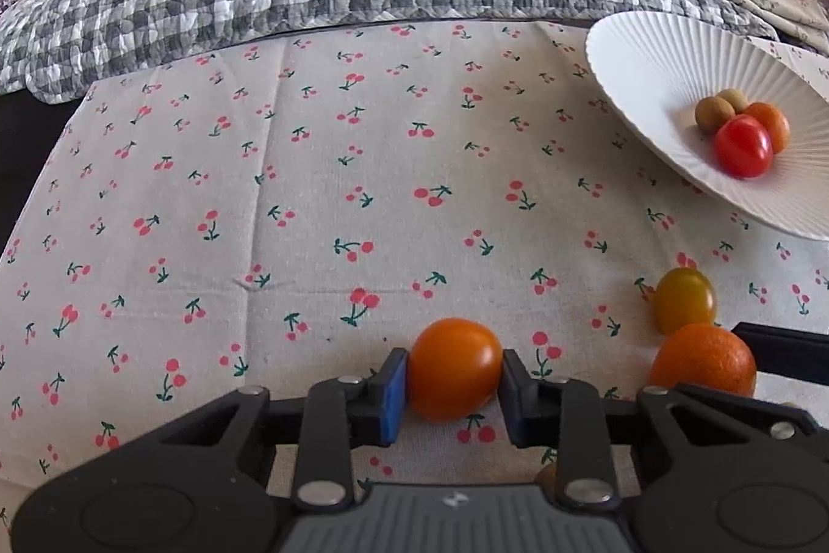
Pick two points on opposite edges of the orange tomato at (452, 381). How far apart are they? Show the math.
True size ≈ 3.5 cm
Edges: (450, 420), (457, 318)
Size in pixels = √((457 − 450)² + (420 − 318)²) = 102 px
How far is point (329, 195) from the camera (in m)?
0.218
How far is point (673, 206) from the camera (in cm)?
22.5
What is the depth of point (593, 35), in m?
0.247
